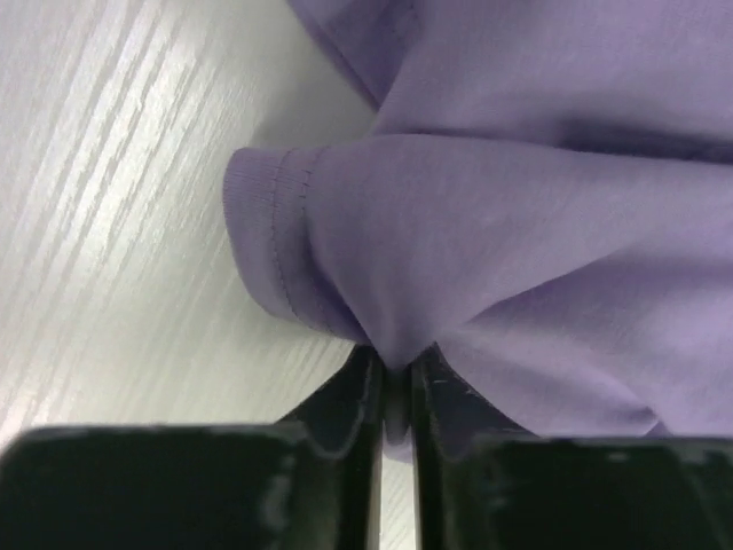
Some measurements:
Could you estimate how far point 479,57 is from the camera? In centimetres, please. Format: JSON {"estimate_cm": 11.5}
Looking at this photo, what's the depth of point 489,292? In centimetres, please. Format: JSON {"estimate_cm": 12.4}
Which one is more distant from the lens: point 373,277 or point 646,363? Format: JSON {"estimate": "point 646,363"}
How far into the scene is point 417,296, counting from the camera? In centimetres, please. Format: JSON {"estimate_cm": 11.8}
